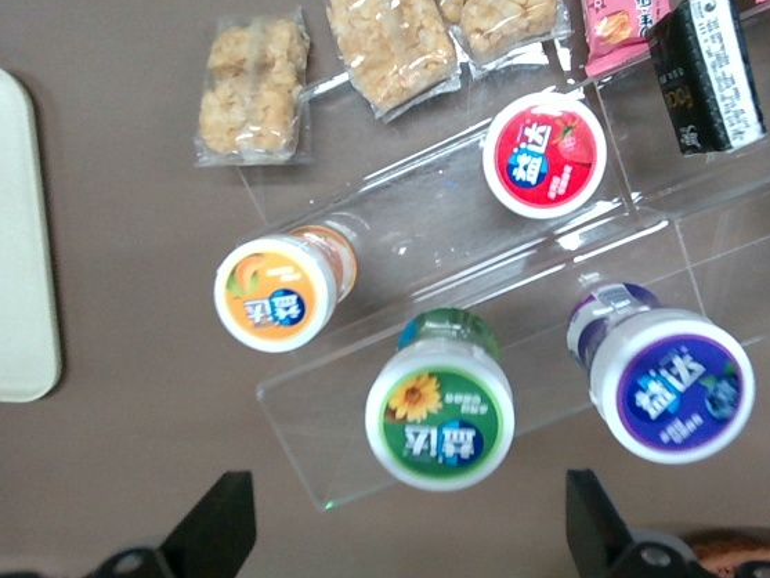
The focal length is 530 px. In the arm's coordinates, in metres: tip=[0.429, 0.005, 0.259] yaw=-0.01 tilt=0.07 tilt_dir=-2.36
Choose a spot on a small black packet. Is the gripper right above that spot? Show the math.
Small black packet: pixel (698, 49)
Going straight down, the gripper lands at: (427, 420)
Offset right in the picture ~ 0.125 m
Offset up in the picture ~ 0.145 m
Picture right, in the arm's axes = (cos(yaw), sin(yaw)) = (cos(-0.01), sin(-0.01)) = (1.000, -0.010)
Picture up, in the arm's axes = (-sin(yaw), cos(yaw)) = (0.010, 1.000)
Move = offset right * picture right + offset up * picture up = 0.125 * (1.000, -0.010) + 0.145 * (0.010, 1.000) = (0.126, 0.144) m
Goal = tip + move = (0.429, 0.005) + (0.126, 0.144) = (0.555, 0.149) m
Distance to move = sqrt(0.126**2 + 0.144**2) = 0.191 m
Lined up (within 0.02 m)? 0.191 >= 0.02, so no
